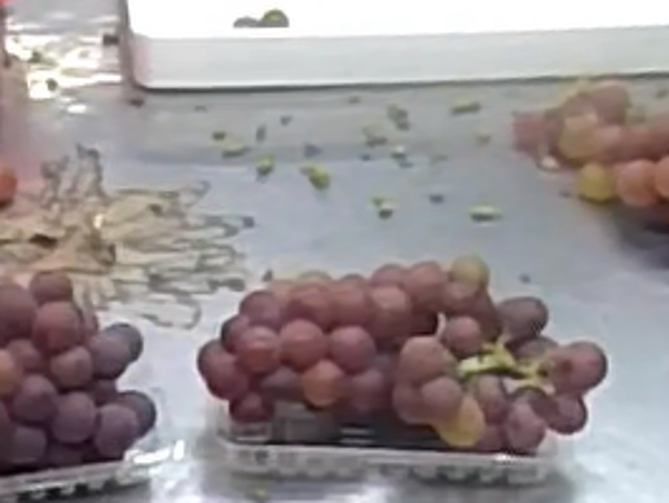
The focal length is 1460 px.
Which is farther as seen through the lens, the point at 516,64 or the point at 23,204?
the point at 516,64

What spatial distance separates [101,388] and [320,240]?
257 mm

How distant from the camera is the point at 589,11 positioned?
1.16 meters

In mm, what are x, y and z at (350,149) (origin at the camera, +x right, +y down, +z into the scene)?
(12, -74, 1061)

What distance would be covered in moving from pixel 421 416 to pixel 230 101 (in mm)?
446

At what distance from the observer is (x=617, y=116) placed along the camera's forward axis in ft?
3.30

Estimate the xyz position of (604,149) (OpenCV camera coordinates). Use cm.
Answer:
(18.0, -6.8, 98.2)

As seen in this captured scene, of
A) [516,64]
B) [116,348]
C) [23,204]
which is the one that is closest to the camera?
[116,348]

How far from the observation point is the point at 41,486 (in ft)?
2.40

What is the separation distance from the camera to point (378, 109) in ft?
3.64

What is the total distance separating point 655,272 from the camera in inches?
37.34

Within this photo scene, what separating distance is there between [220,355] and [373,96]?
408 mm

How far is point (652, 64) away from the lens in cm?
113.4

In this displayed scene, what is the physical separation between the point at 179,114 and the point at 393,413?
0.42 meters

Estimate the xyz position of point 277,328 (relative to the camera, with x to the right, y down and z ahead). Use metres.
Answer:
(-0.030, 0.040, 0.760)

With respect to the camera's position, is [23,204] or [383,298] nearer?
[383,298]

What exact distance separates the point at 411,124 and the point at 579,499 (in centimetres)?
40.8

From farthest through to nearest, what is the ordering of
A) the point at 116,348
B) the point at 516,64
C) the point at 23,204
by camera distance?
the point at 516,64, the point at 23,204, the point at 116,348

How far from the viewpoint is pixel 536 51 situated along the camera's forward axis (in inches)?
44.41

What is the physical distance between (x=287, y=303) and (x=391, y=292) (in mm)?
57

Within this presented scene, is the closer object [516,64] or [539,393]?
[539,393]

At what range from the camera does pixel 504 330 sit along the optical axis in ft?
2.54

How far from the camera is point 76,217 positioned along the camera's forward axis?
3.151ft
